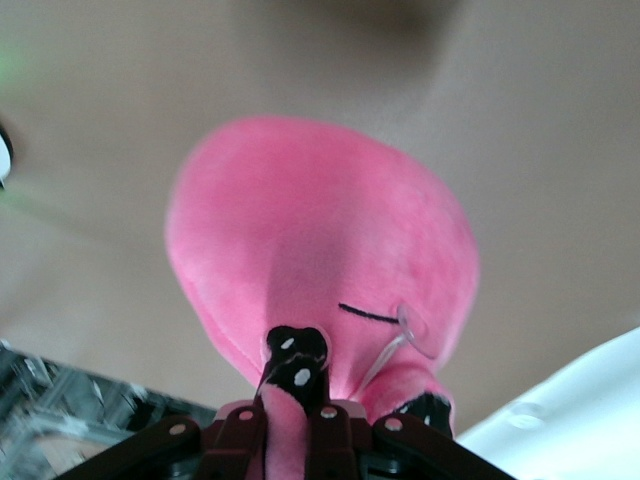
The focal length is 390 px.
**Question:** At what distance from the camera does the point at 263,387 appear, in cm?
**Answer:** 12.1 centimeters

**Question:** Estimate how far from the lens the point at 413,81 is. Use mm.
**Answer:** 404 millimeters

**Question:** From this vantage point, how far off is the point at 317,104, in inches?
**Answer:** 17.2 inches

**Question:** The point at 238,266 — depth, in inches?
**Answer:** 6.7 inches

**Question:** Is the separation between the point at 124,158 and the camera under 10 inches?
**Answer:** no

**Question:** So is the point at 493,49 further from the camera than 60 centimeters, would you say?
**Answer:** no

